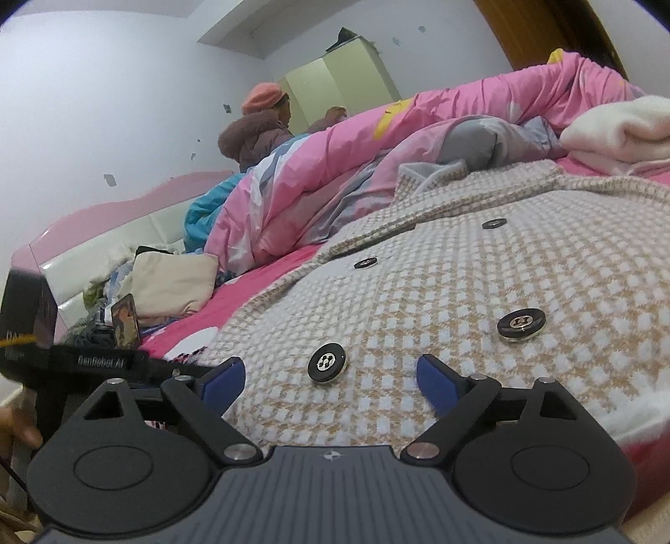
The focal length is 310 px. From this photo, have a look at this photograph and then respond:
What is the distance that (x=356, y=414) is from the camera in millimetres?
152

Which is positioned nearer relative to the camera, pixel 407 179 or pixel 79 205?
pixel 407 179

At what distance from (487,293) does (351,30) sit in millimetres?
3059

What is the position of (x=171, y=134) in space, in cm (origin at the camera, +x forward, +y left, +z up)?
(161.5, 102.5, 95.2)

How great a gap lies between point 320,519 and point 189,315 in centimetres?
68.6

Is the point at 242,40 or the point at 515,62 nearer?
the point at 515,62

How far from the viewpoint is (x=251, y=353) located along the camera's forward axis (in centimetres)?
26.6

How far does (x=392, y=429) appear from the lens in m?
0.14

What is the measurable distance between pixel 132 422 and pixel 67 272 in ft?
4.49

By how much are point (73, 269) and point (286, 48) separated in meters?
2.80

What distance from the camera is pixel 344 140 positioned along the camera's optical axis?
2.231 feet

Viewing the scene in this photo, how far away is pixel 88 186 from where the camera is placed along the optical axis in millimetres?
1125

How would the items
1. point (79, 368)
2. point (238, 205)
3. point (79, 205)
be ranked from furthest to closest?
point (79, 205) > point (238, 205) > point (79, 368)

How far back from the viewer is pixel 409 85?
222.4cm

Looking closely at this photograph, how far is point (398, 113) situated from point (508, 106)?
0.27 metres

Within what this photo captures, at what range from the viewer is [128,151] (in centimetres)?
135.1

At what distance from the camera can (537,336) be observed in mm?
127

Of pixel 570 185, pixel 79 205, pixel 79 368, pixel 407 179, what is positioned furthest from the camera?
pixel 79 205

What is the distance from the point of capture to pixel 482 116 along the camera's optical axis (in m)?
0.49

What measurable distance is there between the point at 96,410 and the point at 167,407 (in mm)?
22

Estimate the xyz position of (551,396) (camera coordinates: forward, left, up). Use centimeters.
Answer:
(7.1, -6.4, -3.3)

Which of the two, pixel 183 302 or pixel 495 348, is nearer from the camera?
pixel 495 348

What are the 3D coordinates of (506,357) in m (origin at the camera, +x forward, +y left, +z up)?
(0.131, -0.083, -0.034)
